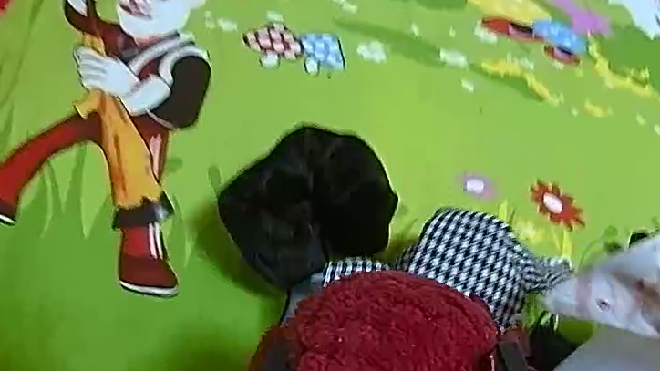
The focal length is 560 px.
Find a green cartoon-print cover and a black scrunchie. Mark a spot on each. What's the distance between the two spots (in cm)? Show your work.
Green cartoon-print cover: pixel (39, 307), depth ≈ 19.1 cm
Black scrunchie: pixel (308, 207), depth ≈ 23.4 cm
Gap across the image ≈ 11.3 cm
Depth gap = 23.4 − 19.1 = 4.3 cm
Distance = √(gap across the image² + depth gap²) = √(11.3² + 4.3²) = 12.1 cm
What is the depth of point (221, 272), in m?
0.24
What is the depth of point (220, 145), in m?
0.28
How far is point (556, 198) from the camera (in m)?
0.34
